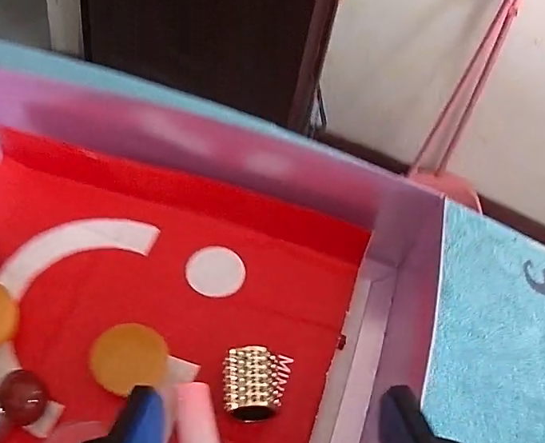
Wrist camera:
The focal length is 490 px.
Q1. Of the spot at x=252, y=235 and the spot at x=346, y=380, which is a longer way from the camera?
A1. the spot at x=252, y=235

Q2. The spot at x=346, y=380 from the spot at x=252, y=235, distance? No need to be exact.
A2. ~4 in

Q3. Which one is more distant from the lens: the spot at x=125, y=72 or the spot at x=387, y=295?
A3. the spot at x=125, y=72

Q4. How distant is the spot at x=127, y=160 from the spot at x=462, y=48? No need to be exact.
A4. ~41 in

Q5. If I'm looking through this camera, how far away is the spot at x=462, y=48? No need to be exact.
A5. ~42 in

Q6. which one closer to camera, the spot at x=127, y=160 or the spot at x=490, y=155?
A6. the spot at x=127, y=160

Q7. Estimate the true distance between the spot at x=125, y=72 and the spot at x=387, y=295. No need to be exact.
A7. ~50 in

